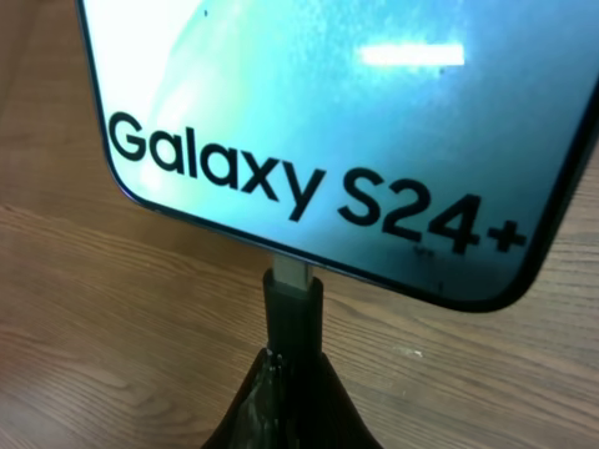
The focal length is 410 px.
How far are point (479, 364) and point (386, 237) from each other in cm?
32.7

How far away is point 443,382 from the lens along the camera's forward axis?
13.56 inches

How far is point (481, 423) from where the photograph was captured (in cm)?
32.7

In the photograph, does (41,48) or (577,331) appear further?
(41,48)

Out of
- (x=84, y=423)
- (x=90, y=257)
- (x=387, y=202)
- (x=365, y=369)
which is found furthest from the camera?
(x=90, y=257)

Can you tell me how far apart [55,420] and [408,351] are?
0.455 metres

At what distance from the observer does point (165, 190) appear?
74 mm

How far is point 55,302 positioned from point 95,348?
0.105 m

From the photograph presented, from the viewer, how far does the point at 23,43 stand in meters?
0.742

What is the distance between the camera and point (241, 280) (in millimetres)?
446

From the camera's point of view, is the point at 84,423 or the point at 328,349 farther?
the point at 84,423

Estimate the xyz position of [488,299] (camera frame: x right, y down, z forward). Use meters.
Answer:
(0.028, 0.011, 0.060)

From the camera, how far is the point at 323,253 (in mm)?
68

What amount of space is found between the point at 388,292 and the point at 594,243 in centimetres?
17.1

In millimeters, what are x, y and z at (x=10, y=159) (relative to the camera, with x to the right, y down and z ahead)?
(-485, -110, 679)

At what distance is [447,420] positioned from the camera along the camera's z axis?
1.107ft

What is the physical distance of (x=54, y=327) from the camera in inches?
21.66
